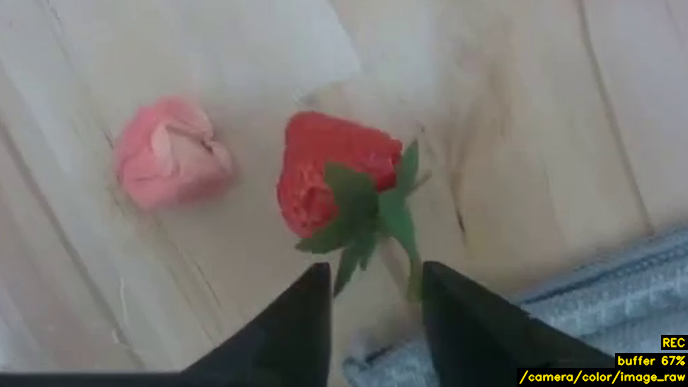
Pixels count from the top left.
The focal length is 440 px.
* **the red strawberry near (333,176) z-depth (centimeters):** 10.2
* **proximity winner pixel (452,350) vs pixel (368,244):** pixel (452,350)
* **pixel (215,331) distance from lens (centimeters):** 12.9
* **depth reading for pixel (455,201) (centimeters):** 12.8
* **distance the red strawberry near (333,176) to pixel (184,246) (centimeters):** 5.4
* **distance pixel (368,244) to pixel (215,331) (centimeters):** 5.4
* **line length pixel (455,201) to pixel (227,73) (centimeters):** 7.4
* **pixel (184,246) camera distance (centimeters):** 12.7
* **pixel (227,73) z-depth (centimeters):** 12.5
